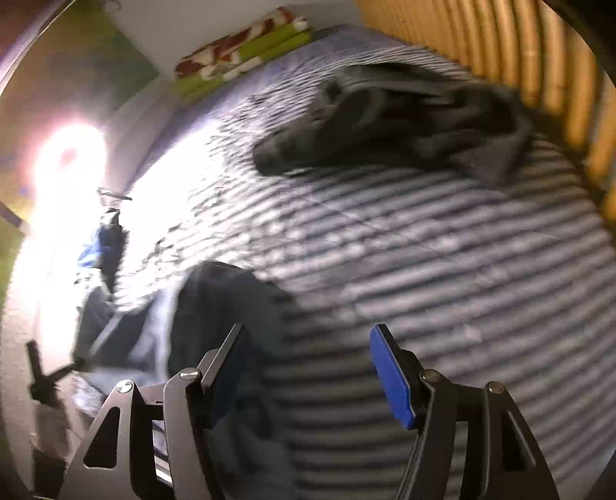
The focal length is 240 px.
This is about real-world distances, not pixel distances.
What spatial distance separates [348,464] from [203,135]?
2.626 ft

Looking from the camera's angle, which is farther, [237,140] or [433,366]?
[237,140]

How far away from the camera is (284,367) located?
8.25 inches

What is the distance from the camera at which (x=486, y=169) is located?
0.598ft

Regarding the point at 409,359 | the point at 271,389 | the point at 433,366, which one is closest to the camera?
the point at 409,359

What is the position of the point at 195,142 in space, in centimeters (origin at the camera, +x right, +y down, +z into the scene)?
(-35.1, -37.0, 60.8)

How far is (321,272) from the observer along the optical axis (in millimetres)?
234

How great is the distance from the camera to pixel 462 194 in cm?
20.3

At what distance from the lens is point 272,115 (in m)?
0.440

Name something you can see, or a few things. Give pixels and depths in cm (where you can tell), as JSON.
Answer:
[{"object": "dark grey garment", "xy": [392, 119], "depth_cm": 22.6}, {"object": "pants", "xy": [227, 307]}]

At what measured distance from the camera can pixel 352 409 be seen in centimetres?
16.9

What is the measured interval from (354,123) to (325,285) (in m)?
0.188

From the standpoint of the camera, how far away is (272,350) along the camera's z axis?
220 millimetres

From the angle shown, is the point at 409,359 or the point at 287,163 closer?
the point at 409,359

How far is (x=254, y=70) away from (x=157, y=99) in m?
0.776

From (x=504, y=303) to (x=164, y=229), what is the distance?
561 mm

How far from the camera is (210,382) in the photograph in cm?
7.2

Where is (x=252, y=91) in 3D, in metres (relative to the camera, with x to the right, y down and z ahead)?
(-0.183, -0.559, 0.616)
